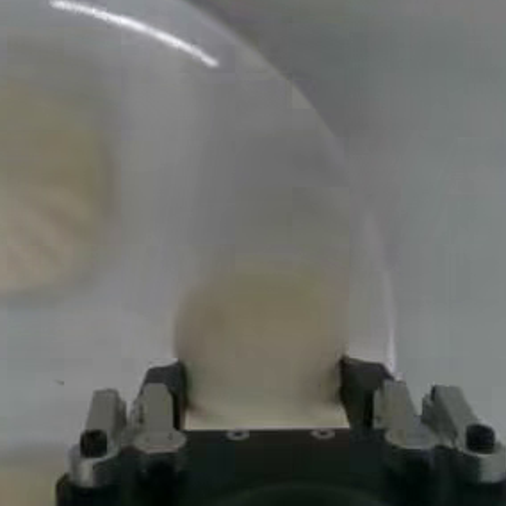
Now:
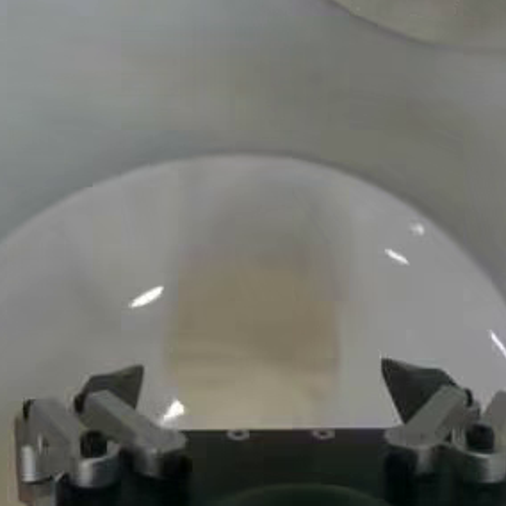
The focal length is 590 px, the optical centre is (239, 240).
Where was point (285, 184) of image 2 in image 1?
out of view
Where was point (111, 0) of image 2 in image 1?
out of view
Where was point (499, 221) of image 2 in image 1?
[306, 27]
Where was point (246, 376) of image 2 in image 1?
[3, 223]
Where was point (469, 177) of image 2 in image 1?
out of view
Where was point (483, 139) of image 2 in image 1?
out of view
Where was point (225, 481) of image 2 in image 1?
on the gripper
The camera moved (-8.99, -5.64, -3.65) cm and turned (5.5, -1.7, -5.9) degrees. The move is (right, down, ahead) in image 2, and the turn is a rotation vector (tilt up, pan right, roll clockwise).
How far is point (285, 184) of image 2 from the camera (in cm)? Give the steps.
Match in image 1: out of view, so can't triangulate
Depth by eye ≈ 25.4 cm
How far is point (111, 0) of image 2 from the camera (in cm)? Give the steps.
Match in image 1: out of view, so can't triangulate
Depth by eye ≈ 26.6 cm
